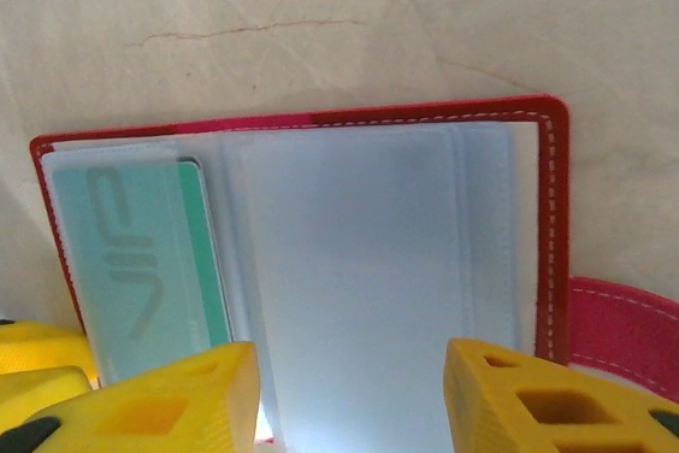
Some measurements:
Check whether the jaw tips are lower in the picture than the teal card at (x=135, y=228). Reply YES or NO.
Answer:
YES.
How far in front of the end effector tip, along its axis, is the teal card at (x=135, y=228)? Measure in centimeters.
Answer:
It's 4.9 centimeters.
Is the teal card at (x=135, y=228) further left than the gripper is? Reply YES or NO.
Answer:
YES
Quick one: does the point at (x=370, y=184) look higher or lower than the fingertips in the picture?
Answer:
The point at (x=370, y=184) is higher in the picture.
